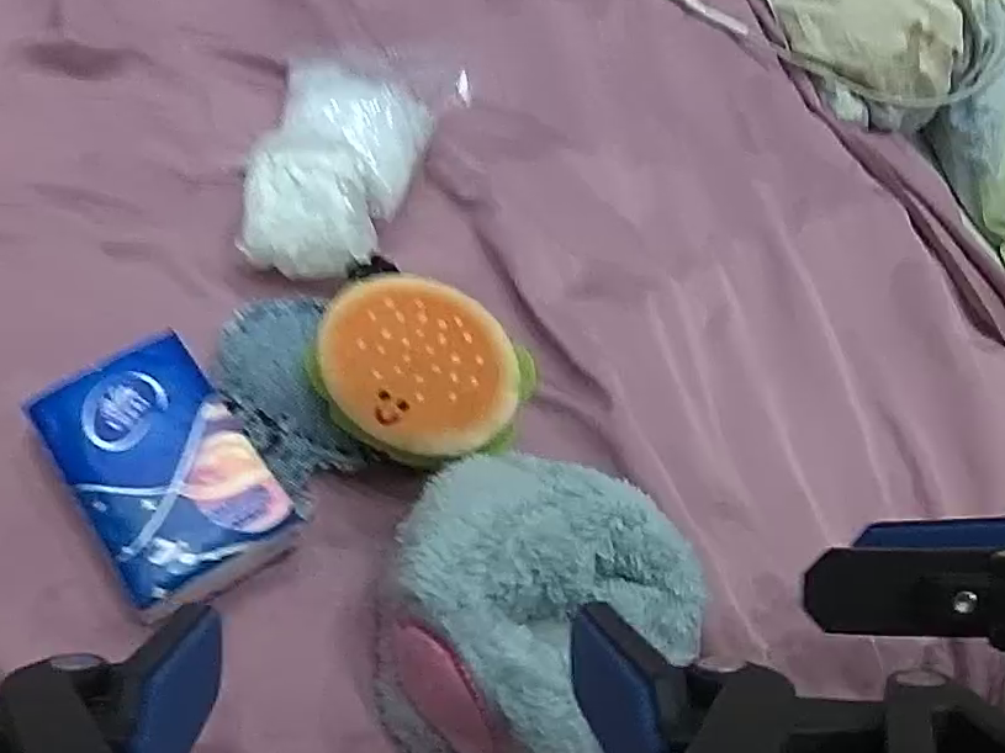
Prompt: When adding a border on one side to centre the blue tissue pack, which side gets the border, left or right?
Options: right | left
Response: left

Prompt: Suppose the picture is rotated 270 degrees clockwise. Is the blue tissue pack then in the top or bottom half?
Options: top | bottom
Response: bottom

